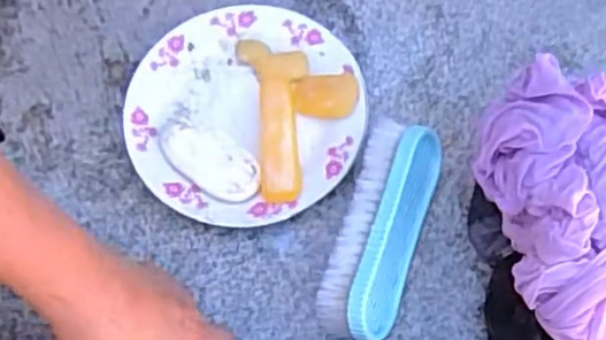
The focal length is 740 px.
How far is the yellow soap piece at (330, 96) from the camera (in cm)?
54.8
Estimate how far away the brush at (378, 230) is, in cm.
51.2
